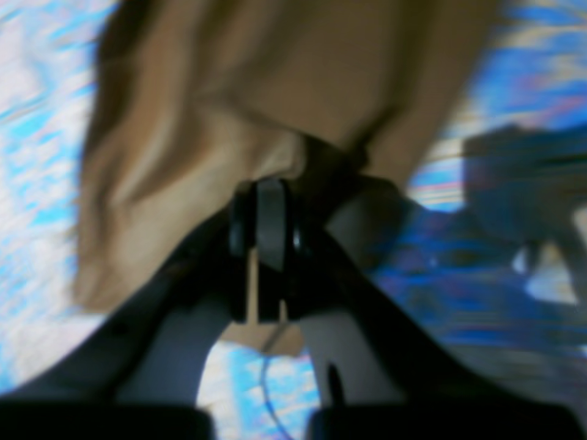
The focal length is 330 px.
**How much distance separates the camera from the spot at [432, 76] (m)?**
About 0.163 m.

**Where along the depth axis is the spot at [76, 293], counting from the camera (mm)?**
About 287 mm.

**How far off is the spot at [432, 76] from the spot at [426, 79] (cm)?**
About 0.3 cm.

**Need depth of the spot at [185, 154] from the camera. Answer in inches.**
About 8.8 in.

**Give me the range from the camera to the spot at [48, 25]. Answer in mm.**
About 242 mm.

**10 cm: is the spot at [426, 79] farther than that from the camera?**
Yes.

